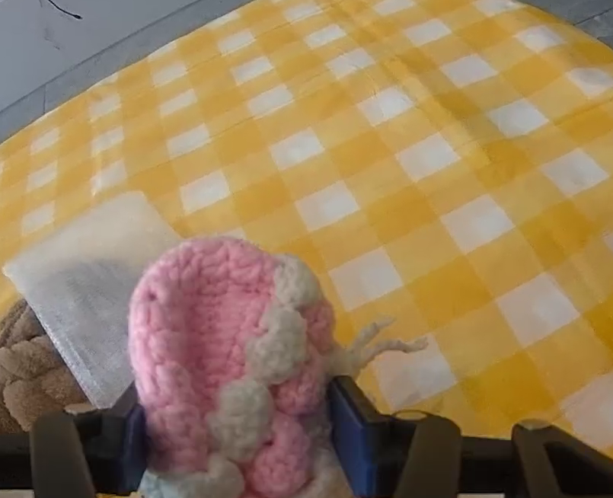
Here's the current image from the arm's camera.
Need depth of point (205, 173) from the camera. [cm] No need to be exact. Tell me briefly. Looks like 33 cm.
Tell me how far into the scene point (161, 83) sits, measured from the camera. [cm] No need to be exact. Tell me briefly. The depth is 42 cm.
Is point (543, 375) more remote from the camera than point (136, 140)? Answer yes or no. no
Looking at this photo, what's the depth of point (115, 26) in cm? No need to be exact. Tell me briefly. 138 cm.
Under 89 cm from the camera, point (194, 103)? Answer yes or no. yes
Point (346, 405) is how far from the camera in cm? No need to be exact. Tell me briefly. 12 cm or so.
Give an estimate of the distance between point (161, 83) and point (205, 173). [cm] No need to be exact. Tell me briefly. About 13 cm, straight-line.
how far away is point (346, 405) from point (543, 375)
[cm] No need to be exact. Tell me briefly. Around 12 cm, point to point.
